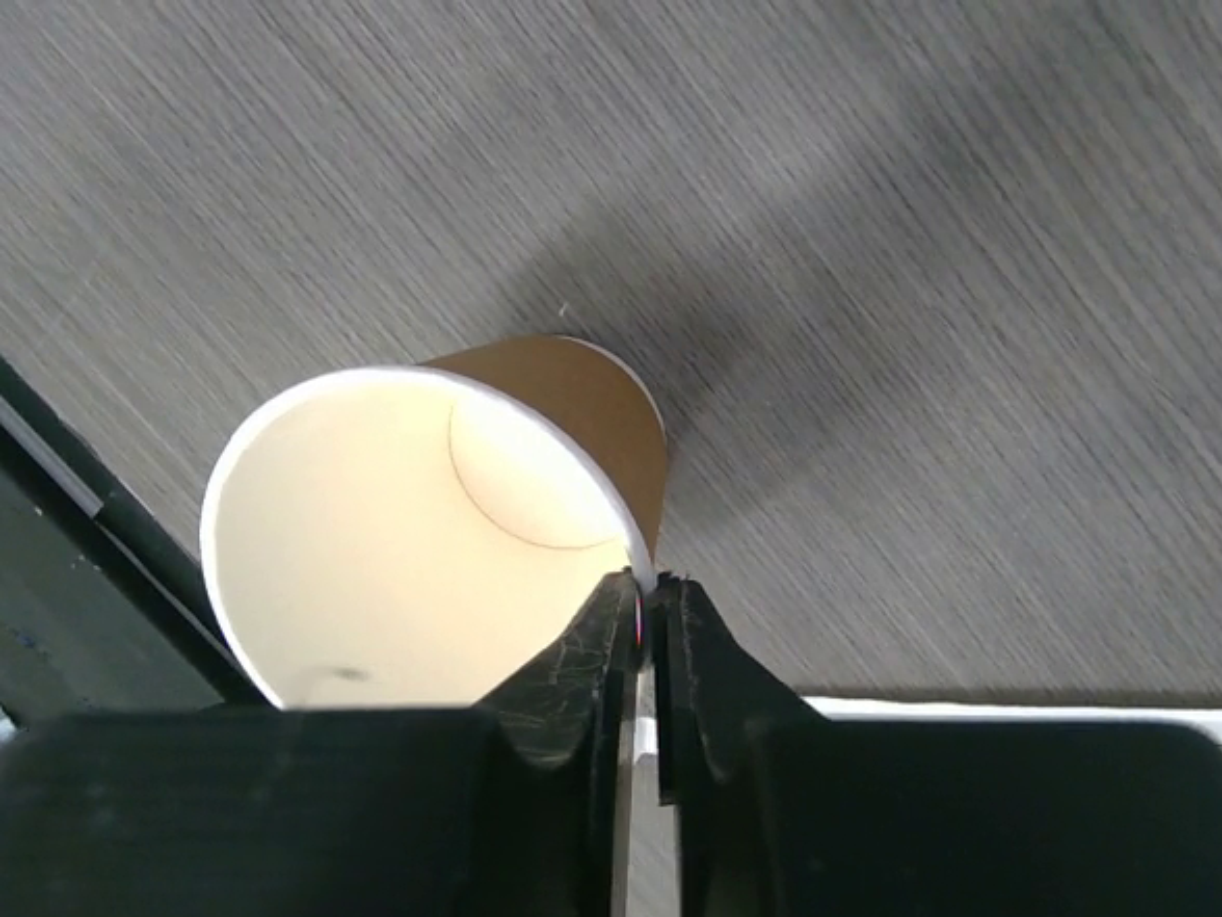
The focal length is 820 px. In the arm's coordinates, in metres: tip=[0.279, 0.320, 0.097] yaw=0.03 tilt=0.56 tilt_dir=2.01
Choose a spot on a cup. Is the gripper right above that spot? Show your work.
Cup: pixel (412, 525)
Going straight down, the gripper lands at: (730, 460)
Error right in the image: about -0.072 m
Error up in the image: about -0.009 m
Image right, in the arm's axes = (cos(yaw), sin(yaw)) = (cos(0.03), sin(0.03)) = (1.000, 0.030)
Image up, in the arm's axes = (-sin(yaw), cos(yaw)) = (-0.030, 1.000)
Move = error right * image right + error up * image up = -0.072 * (1.000, 0.030) + (-0.009) * (-0.030, 1.000) = (-0.072, -0.011) m
Goal = tip + move = (0.279, 0.320) + (-0.072, -0.011) = (0.207, 0.309) m
Distance to move = sqrt((-0.072)^2 + (-0.011)^2) = 0.073 m
Lined up (within 0.02 m)? 0.073 >= 0.02, so no
